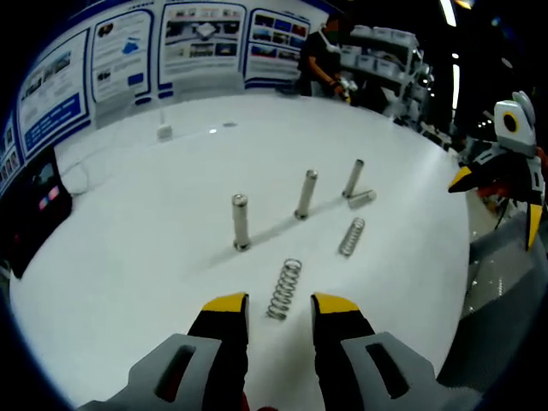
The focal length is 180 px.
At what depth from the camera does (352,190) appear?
23.8cm

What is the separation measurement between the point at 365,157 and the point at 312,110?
480mm

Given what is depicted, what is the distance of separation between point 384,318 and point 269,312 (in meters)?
0.10

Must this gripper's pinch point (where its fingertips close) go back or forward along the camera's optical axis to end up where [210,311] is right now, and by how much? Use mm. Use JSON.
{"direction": "back", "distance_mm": 35}

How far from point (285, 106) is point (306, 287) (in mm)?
758

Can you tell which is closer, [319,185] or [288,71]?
[319,185]

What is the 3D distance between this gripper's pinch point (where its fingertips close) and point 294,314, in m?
0.03

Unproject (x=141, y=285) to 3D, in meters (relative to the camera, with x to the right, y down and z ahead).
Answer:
(-0.121, 0.068, 0.119)

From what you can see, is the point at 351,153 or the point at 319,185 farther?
the point at 351,153

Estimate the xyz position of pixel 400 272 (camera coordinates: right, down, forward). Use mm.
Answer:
(136, 69, 158)

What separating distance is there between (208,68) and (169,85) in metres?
0.46

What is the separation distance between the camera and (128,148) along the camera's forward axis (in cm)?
31.3

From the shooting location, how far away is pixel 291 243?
0.583 ft

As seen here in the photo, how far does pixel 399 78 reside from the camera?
1.52 m

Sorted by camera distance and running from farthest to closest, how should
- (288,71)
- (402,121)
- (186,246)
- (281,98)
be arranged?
(288,71) > (402,121) > (281,98) > (186,246)

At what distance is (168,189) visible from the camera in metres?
0.22

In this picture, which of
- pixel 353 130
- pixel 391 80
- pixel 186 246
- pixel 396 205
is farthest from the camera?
pixel 391 80

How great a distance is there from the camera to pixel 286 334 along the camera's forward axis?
0.370 ft

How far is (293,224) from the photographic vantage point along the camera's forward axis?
0.646 feet

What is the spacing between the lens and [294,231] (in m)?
0.19

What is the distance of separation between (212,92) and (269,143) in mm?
779

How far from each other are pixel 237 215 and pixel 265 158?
0.19 meters

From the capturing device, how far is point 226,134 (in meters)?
0.38

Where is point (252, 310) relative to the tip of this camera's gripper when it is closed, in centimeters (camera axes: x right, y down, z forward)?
(-2.3, 1.9, 0.9)

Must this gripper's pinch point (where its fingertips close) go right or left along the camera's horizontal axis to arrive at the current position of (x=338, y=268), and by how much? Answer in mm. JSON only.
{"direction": "right", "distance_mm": 55}

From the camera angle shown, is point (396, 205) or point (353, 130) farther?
point (353, 130)

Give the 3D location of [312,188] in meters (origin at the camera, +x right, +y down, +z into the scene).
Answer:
(0.036, -0.021, 0.178)
